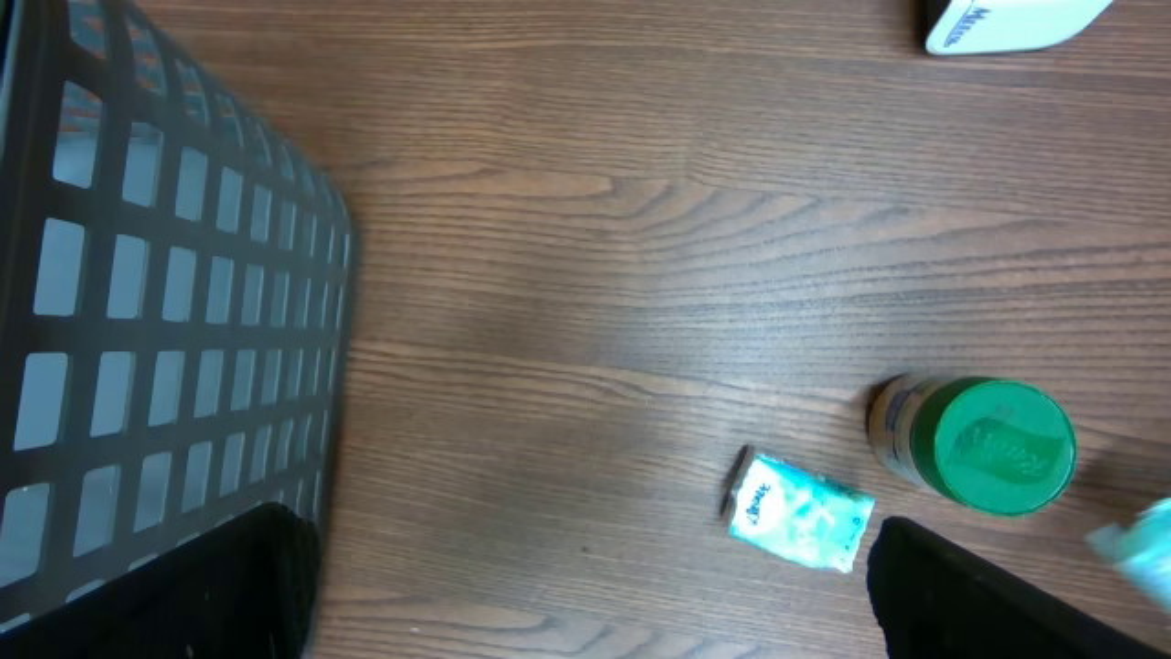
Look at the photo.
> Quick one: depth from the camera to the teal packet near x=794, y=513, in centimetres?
34.3 centimetres
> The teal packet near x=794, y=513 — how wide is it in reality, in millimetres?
50 millimetres
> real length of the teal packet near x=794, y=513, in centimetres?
7.7 centimetres
